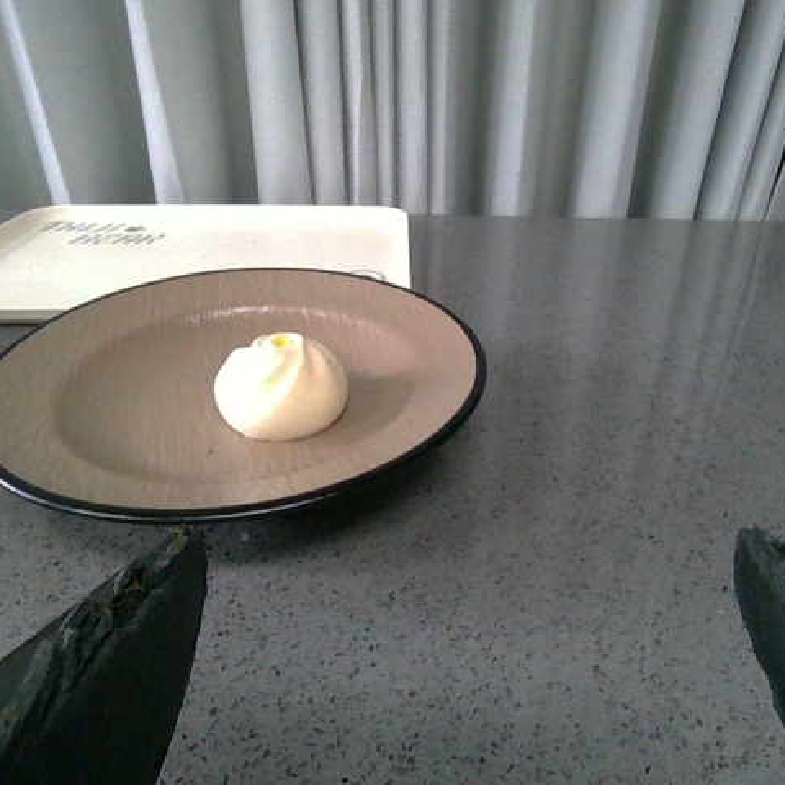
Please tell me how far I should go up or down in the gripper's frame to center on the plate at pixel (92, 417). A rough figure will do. Down 8 centimeters.
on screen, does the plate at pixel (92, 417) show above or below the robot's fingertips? Above.
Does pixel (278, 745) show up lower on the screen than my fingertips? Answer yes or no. Yes.
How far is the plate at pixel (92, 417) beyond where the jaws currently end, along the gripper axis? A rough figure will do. Approx. 17 centimeters.
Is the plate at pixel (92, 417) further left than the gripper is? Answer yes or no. Yes.
